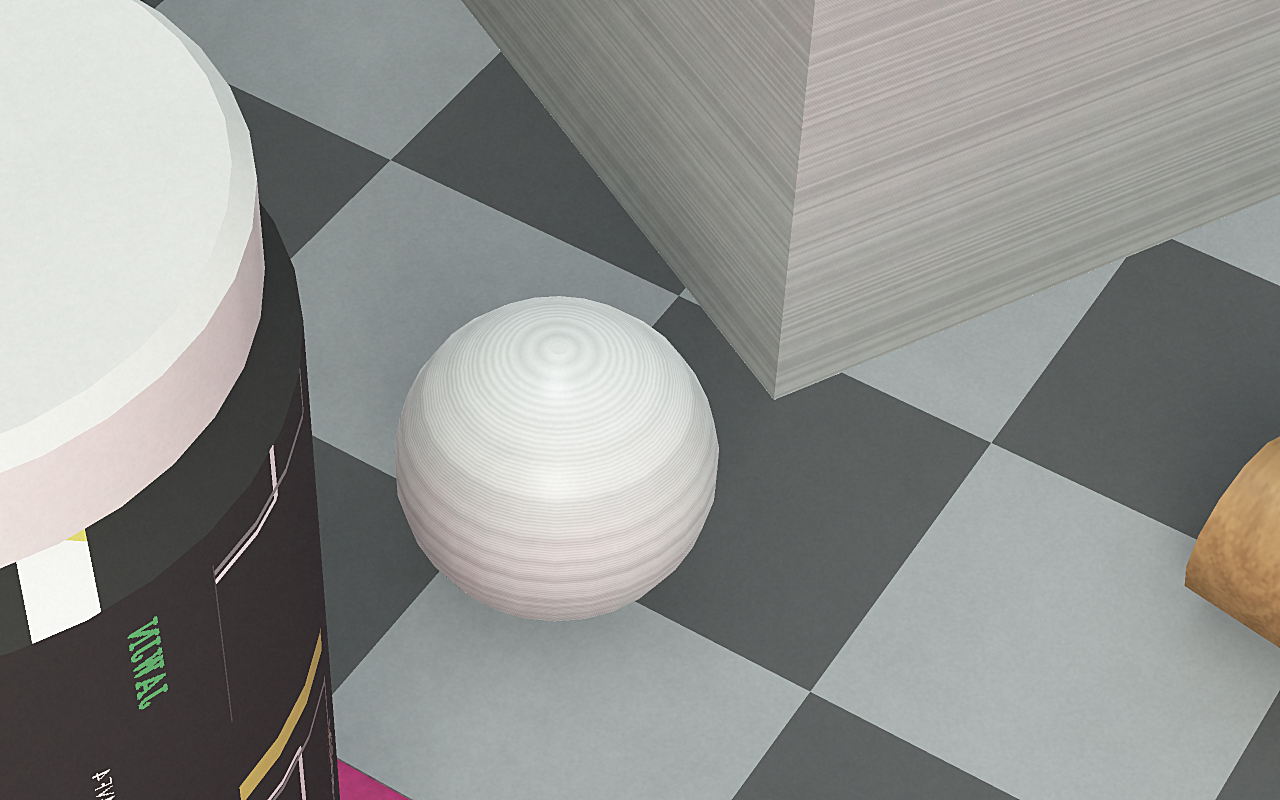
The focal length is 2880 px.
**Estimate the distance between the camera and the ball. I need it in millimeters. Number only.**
359

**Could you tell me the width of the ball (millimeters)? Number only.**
42

